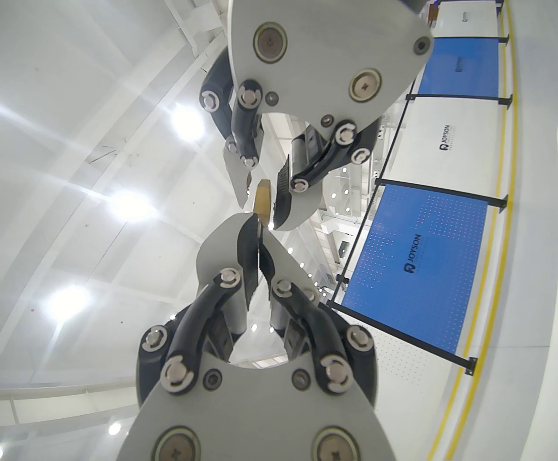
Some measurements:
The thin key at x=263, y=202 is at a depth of 16 cm.
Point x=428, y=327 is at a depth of 154 cm.
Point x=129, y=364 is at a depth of 338 cm.
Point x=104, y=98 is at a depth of 230 cm.
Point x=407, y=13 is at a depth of 7 cm.
